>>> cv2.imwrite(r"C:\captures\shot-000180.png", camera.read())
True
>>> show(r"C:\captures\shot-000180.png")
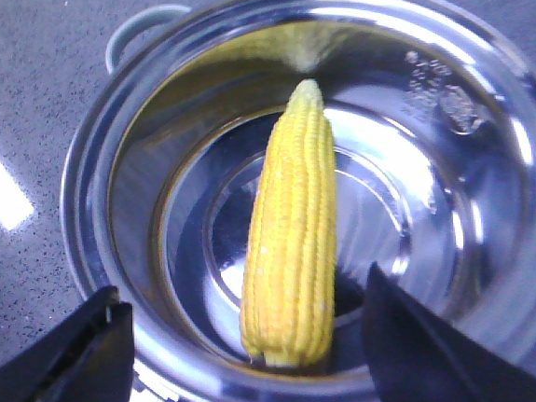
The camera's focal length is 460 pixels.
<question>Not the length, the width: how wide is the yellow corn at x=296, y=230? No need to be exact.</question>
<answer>5 cm.</answer>
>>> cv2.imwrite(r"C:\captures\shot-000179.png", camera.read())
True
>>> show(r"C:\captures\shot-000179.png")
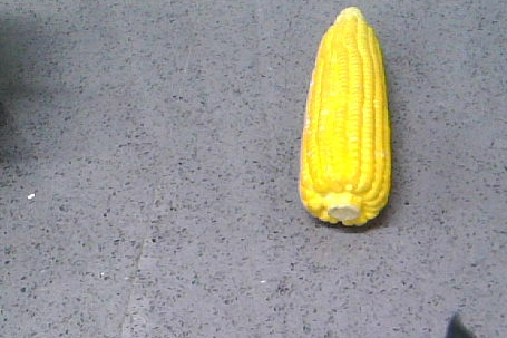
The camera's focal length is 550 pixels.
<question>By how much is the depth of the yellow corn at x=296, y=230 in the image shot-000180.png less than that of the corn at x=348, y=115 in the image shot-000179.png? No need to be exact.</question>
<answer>8 cm.</answer>
